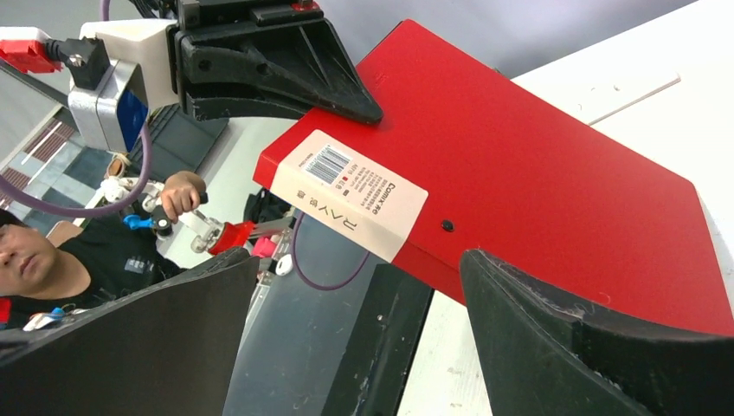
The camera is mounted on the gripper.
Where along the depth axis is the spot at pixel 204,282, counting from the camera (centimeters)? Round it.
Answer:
10 centimeters
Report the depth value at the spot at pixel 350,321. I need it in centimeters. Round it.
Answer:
61 centimeters
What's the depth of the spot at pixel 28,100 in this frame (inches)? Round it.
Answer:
83 inches
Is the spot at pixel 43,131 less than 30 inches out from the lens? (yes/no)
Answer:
No
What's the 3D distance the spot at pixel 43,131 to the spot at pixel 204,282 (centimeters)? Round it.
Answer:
280 centimeters
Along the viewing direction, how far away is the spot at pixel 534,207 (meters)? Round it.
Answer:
0.25 meters
